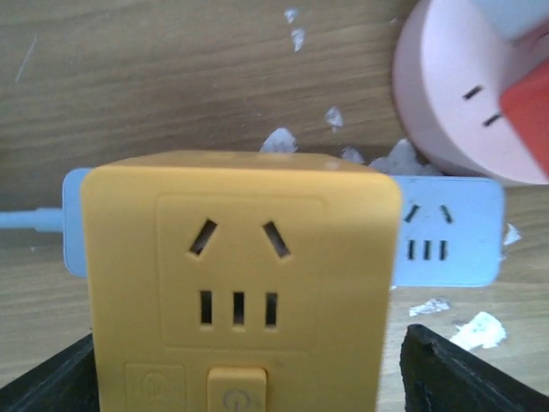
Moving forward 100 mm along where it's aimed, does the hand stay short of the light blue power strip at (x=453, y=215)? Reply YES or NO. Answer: NO.
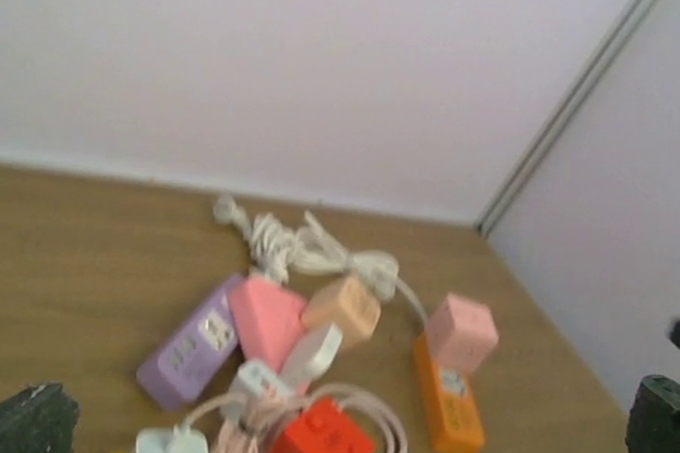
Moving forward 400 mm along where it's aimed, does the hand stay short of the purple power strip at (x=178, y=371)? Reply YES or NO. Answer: NO.
